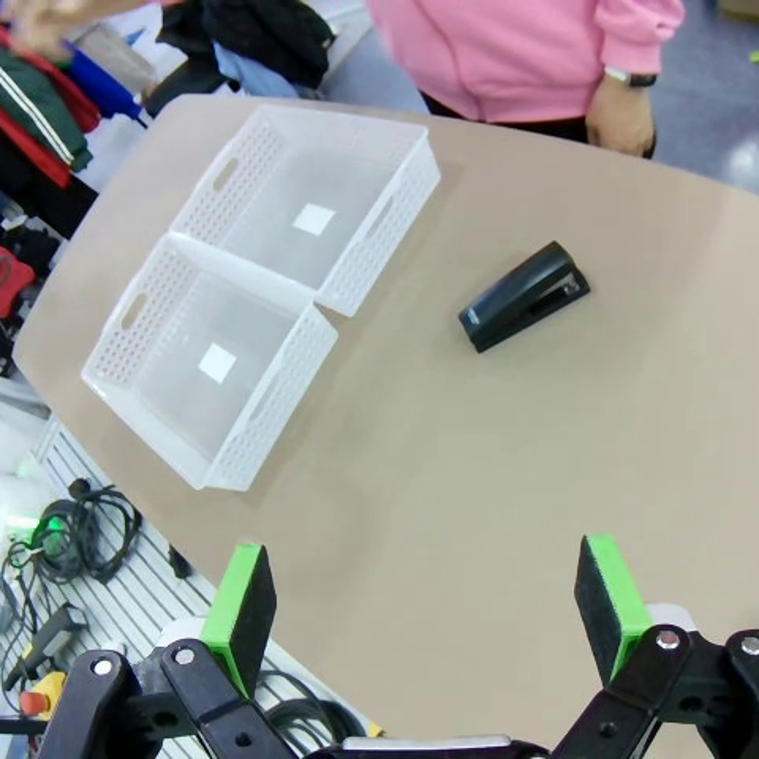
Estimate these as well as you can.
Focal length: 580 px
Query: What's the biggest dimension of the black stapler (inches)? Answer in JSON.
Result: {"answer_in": 4.3}
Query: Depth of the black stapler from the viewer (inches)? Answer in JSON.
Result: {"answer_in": 18.7}
